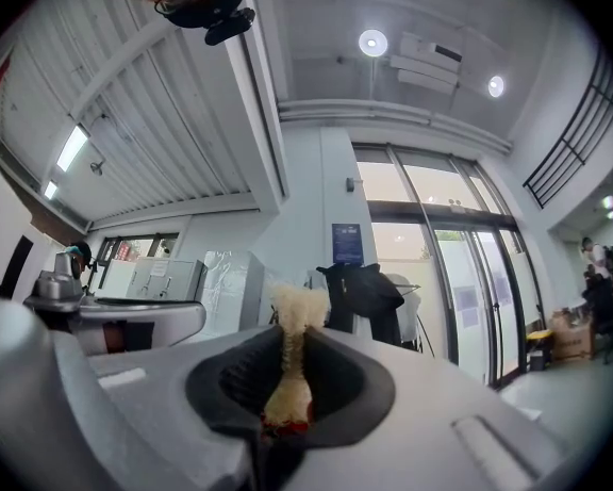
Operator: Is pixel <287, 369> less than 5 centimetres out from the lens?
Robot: No
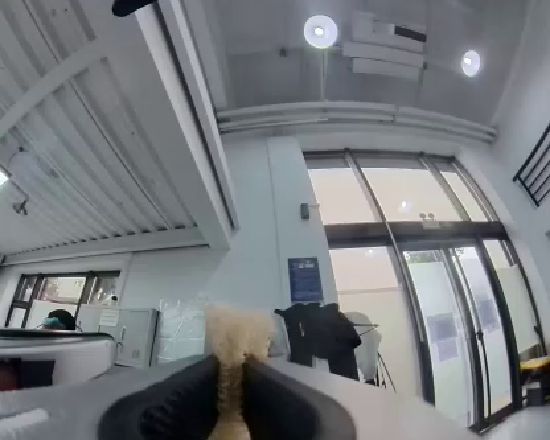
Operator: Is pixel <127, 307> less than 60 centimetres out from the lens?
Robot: No
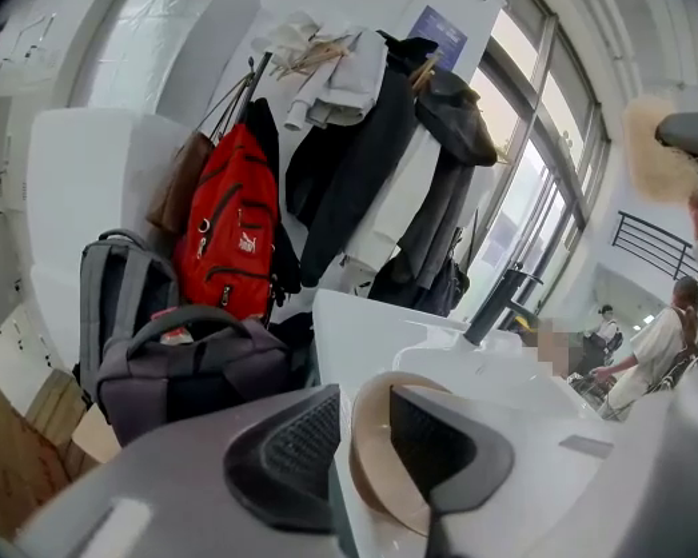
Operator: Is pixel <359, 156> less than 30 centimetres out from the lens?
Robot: No
